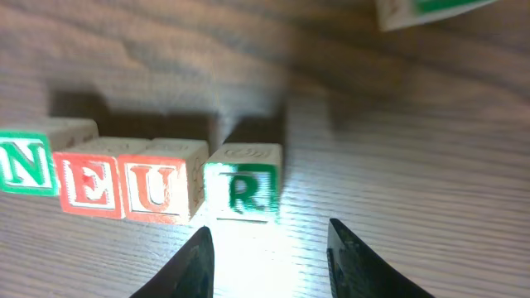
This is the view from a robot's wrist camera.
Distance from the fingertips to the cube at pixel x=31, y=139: 107 mm.
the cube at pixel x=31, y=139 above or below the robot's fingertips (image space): Above.
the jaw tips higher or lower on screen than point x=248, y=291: Higher.
